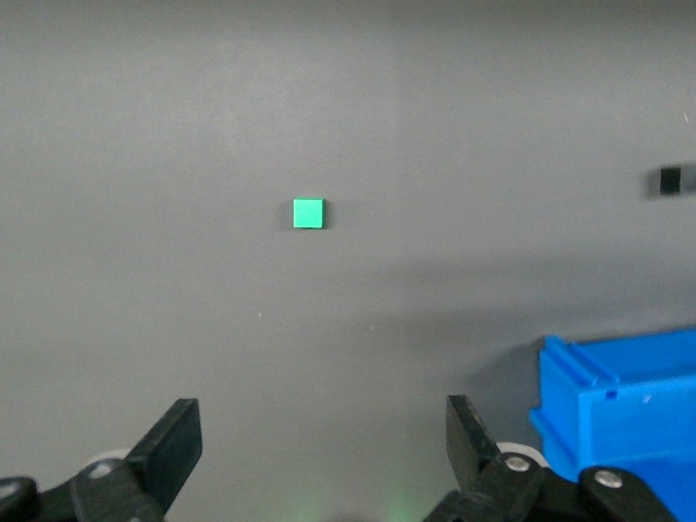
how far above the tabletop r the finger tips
16.3 in
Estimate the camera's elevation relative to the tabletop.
22.0 in
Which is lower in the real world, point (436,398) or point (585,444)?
Point (436,398)
